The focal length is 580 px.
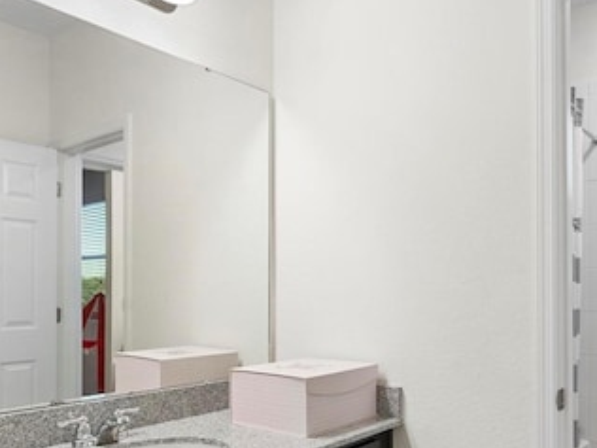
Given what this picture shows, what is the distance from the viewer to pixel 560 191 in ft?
5.08

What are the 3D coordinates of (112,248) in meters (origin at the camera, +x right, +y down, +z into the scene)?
(-0.57, 0.08, 1.84)

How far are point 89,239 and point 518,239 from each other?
4.08 ft

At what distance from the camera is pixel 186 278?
202 centimetres

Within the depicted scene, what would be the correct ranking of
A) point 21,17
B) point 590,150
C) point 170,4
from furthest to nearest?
point 590,150
point 170,4
point 21,17

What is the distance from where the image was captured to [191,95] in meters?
2.06

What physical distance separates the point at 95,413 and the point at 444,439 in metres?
1.03

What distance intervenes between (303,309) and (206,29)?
102 centimetres

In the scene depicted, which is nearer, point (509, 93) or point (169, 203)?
point (509, 93)

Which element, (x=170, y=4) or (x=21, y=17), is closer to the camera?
(x=21, y=17)

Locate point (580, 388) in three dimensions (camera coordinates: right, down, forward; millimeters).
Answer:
(1414, 822, 2774)

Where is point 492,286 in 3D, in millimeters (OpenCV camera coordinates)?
(556, 181, 1635)

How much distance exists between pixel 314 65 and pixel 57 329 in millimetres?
1238

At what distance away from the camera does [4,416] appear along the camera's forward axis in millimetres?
1468

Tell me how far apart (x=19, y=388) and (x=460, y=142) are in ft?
4.59

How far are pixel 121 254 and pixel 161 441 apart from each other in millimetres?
596

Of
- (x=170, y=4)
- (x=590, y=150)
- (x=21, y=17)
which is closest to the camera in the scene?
(x=21, y=17)

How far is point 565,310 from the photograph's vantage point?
1.52 metres

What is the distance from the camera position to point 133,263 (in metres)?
1.89

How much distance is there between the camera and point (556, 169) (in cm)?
155

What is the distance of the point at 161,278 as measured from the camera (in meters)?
1.96

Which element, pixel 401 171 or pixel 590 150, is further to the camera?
pixel 590 150

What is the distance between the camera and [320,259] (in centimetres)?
206
